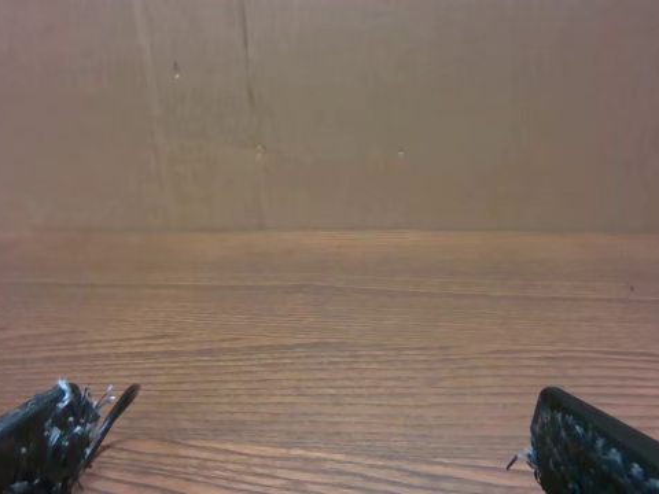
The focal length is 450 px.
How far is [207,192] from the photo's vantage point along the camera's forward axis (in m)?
0.642

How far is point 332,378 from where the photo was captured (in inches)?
14.48

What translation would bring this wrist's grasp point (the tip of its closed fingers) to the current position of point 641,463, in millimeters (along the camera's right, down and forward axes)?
(49, -2, -28)

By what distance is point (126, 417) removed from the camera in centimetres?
33.5

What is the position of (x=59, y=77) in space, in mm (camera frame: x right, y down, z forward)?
(-369, -232, 594)

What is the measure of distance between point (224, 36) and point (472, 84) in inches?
12.41

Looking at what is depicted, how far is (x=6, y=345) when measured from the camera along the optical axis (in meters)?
0.424

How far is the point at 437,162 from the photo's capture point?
0.592m

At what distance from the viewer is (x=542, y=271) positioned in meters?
0.510

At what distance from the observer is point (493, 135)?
0.571m

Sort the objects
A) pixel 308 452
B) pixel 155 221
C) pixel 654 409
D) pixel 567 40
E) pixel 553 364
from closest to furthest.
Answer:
1. pixel 308 452
2. pixel 654 409
3. pixel 553 364
4. pixel 567 40
5. pixel 155 221

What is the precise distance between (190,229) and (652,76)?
62.9 centimetres

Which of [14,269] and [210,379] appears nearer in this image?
[210,379]

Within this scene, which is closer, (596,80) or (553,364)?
(553,364)

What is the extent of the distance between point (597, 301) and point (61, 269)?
0.628 meters

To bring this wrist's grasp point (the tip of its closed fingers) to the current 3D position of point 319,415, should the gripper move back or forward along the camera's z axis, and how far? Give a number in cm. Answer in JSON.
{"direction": "forward", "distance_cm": 23.8}

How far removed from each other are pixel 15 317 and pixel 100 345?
0.424 feet

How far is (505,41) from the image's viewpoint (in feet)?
1.728

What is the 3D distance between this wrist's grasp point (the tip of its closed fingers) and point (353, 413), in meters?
0.254

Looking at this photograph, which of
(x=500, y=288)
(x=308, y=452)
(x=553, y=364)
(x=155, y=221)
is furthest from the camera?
(x=155, y=221)

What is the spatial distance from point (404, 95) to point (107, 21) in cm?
39.2

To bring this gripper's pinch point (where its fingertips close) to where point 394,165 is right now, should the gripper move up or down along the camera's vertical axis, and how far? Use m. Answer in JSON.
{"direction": "up", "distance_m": 0.144}

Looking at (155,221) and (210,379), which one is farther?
(155,221)

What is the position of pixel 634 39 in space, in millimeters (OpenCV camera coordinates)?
(349, -237, 512)

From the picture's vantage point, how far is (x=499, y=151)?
22.78 inches

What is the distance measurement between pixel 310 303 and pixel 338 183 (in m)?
0.211

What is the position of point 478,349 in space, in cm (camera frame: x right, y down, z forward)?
(13.0, 9.0, 39.3)
